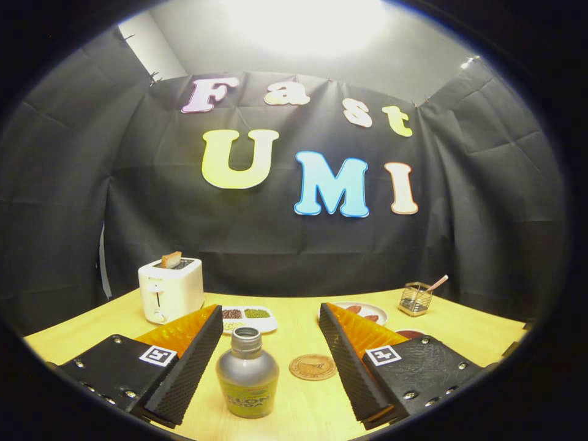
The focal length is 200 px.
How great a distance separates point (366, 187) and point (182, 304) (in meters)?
0.80

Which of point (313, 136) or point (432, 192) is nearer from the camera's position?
point (313, 136)

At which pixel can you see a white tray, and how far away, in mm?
[250,318], 415 mm

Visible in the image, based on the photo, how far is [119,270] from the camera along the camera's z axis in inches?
22.43

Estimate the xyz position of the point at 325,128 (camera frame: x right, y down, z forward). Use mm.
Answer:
(149, -467, 804)

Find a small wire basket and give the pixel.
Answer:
(416,298)

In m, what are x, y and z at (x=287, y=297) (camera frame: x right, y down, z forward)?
(-0.019, 0.328, 0.693)

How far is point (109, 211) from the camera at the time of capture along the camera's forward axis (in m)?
0.57

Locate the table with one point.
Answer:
(298, 416)

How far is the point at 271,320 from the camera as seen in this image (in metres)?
0.42

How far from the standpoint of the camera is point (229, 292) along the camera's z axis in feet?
2.15

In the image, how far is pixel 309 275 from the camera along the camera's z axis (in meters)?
0.71

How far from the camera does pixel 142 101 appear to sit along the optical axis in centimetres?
66.5

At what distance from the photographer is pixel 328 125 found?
2.664ft

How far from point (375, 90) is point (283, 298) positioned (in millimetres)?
1441

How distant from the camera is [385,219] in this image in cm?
80.1

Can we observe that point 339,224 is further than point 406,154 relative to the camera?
No

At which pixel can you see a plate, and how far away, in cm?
(365,311), 50.9 cm

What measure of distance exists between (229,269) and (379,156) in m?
0.85

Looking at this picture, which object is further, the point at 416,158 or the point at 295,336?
the point at 416,158

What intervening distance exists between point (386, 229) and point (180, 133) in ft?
3.26
